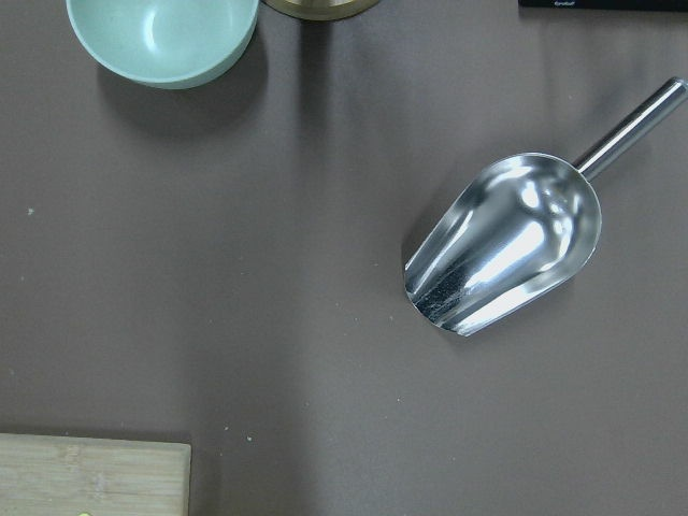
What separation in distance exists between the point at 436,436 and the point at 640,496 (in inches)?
6.39

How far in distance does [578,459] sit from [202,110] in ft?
1.31

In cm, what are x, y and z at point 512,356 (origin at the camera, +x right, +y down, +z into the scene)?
(12.9, 7.7, 38.5)

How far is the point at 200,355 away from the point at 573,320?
0.29 m

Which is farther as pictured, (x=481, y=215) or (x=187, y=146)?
(x=187, y=146)

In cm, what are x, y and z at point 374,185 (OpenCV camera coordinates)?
(2.3, -5.6, 39.2)

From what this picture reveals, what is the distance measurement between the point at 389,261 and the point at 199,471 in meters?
0.22

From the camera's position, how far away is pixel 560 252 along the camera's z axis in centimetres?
35.8

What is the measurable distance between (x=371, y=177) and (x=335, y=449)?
212 mm

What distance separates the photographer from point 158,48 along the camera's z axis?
1.280 feet

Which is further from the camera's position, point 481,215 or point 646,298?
point 646,298

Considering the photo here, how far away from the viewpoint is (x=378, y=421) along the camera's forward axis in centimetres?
38.2

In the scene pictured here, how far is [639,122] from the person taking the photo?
34.3 centimetres

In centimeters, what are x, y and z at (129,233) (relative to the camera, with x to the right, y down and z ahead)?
(-16.9, -1.8, 39.0)

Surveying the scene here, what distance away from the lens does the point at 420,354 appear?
385mm

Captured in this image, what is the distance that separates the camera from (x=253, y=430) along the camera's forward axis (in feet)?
1.25

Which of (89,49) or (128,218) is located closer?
(89,49)

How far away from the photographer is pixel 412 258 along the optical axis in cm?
37.1

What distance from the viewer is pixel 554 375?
0.38m

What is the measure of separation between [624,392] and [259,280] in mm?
295

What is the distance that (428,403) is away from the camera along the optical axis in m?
0.38
